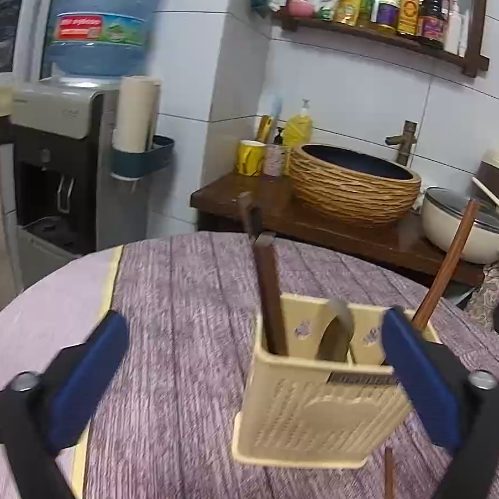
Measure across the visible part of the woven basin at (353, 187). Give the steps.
True size ≈ 33.5 cm
Opposite edges: (289, 169), (413, 203)
Apparent size = √((413 − 289)² + (203 − 169)²) = 129 px
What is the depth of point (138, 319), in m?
0.401
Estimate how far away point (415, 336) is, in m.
0.091
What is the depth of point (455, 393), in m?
0.065
